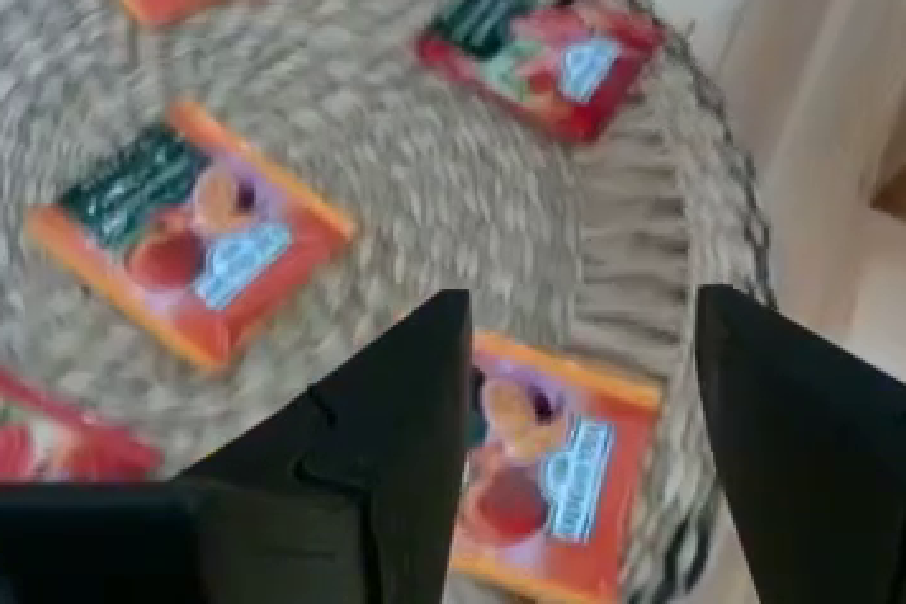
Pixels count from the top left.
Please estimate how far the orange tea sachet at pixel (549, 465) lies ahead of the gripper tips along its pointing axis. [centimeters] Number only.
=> 8.9
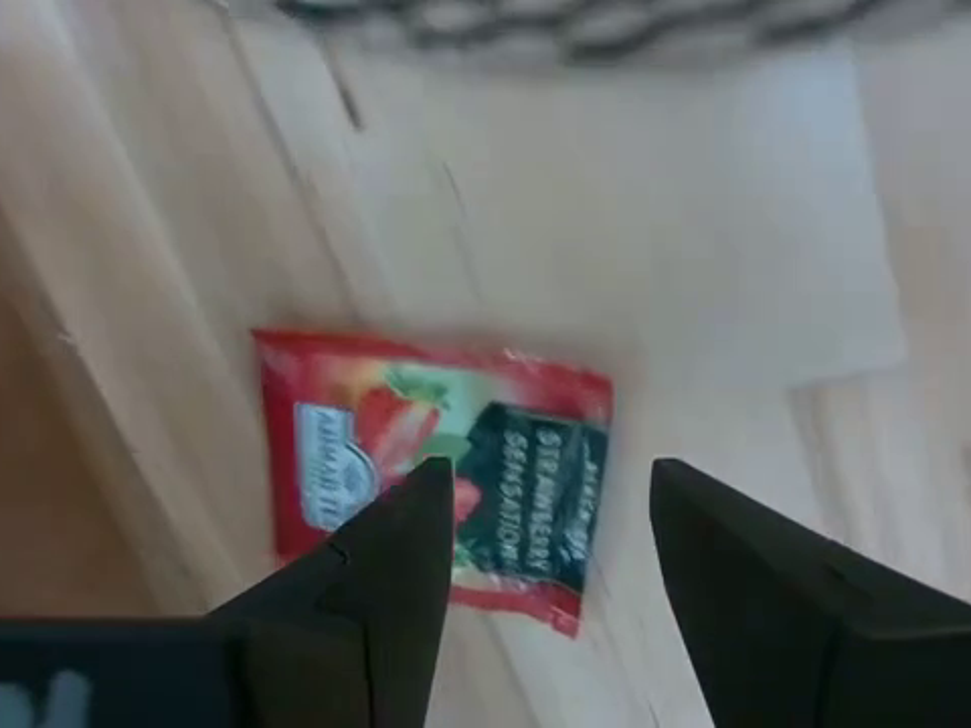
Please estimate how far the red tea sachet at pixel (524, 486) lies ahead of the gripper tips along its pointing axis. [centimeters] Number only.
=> 2.1
